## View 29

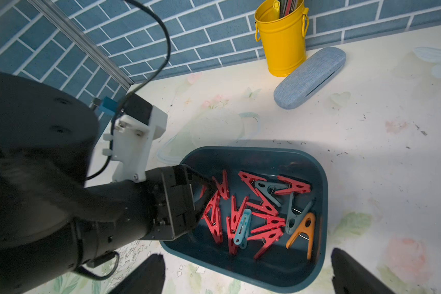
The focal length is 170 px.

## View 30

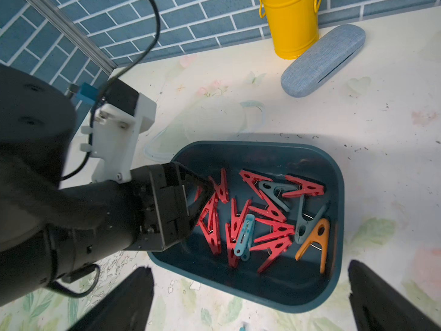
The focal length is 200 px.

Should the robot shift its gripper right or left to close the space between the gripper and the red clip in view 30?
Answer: right
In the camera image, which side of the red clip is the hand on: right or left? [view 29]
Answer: left
